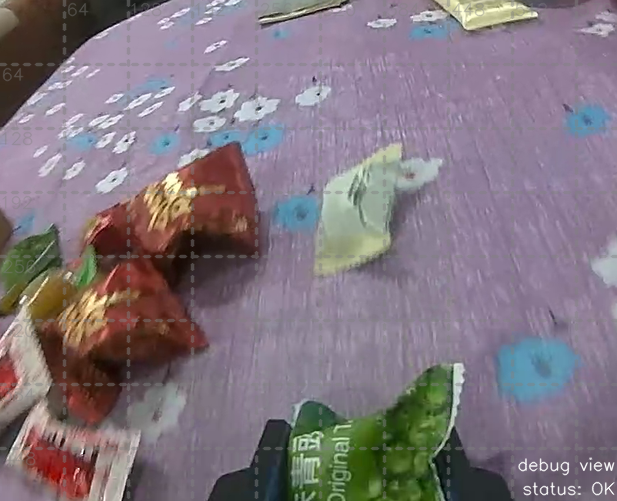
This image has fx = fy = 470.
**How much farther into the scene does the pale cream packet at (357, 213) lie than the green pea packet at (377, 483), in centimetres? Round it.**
It's 8 cm farther away.

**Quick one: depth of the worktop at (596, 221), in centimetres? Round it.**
That's 15 cm.

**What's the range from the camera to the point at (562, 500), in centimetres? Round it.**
It's about 9 cm away.

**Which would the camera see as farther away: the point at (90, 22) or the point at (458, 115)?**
The point at (90, 22) is deeper.

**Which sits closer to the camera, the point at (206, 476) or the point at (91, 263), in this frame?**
The point at (206, 476), I think.

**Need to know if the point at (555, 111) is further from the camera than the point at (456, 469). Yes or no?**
yes

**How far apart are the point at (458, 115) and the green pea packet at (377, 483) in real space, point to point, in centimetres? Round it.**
My estimate is 18 cm.

